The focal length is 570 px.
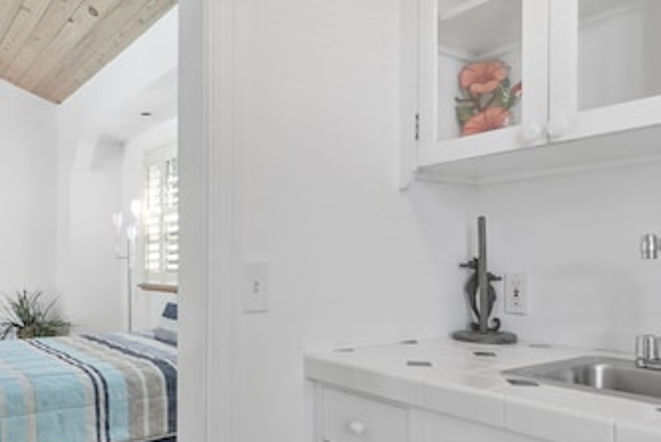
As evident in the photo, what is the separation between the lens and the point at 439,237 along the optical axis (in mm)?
1793

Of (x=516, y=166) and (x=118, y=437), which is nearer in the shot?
(x=516, y=166)

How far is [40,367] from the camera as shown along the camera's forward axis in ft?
9.00

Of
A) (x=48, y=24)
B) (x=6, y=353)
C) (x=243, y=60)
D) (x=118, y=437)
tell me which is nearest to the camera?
(x=243, y=60)

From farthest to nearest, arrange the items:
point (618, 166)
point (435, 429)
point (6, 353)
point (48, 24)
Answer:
point (48, 24) → point (6, 353) → point (618, 166) → point (435, 429)

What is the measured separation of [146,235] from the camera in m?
5.26

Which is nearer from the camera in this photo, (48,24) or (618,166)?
(618,166)

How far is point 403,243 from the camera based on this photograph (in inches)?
66.1

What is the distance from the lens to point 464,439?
1.09 m

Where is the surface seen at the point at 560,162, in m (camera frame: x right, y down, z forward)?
(0.61, -0.15, 1.66)

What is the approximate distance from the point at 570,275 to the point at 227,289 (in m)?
1.00

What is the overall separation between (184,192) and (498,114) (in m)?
0.81

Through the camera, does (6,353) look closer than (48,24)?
Yes

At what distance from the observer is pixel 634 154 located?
158 centimetres

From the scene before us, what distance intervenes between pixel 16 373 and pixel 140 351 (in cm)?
77

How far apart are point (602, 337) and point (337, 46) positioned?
106 centimetres

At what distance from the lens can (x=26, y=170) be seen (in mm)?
5381

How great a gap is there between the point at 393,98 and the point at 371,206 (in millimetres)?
320

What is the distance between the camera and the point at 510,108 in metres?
1.51

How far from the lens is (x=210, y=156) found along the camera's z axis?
4.21 feet

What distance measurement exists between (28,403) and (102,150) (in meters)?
3.60

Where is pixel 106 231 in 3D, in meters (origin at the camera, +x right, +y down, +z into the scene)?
(-2.33, 0.12, 5.63)

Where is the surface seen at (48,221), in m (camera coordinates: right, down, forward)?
(-2.89, 0.01, 5.48)
